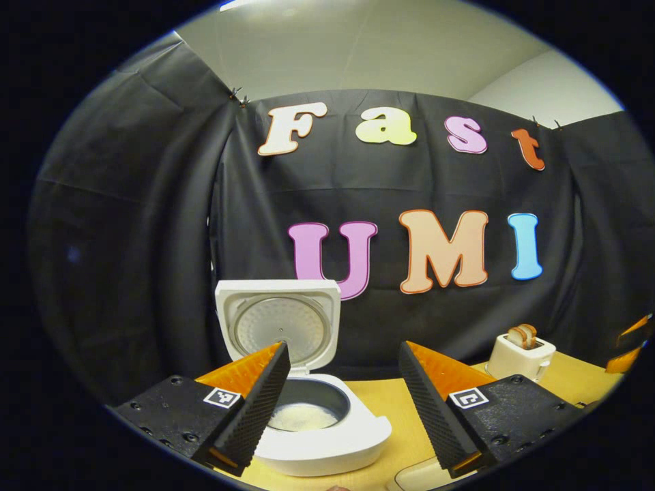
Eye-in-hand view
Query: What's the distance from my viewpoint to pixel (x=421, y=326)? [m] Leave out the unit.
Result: 0.655
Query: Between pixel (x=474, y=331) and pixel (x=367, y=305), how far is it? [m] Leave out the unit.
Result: 0.430
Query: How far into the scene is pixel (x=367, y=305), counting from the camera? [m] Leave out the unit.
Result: 0.696
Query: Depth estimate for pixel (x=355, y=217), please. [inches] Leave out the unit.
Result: 28.1
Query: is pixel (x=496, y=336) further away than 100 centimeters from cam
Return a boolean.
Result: False
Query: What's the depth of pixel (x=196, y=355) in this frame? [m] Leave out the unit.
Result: 0.545
